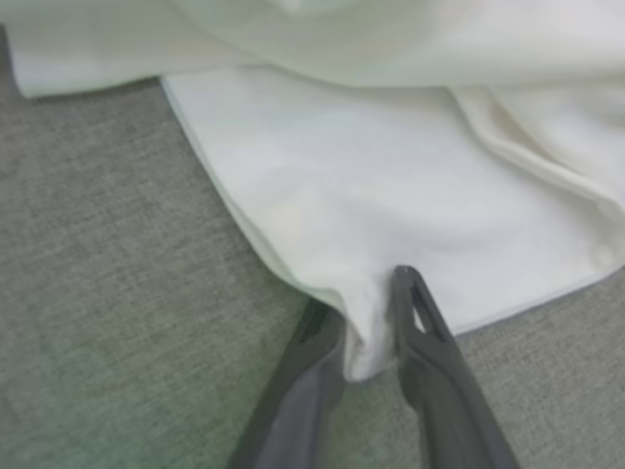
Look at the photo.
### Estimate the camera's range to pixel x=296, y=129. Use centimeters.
9.5 cm

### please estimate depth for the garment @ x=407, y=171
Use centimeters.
9.8 cm

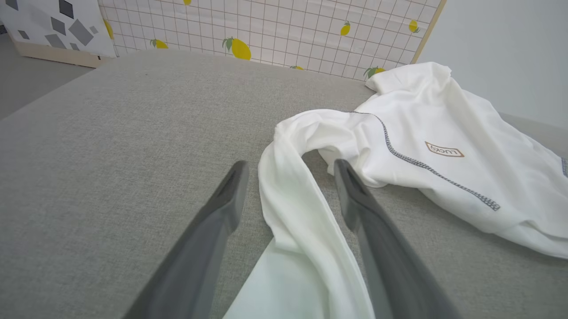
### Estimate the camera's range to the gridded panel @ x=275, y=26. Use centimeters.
79.4 cm

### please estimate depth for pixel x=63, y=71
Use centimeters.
92.7 cm

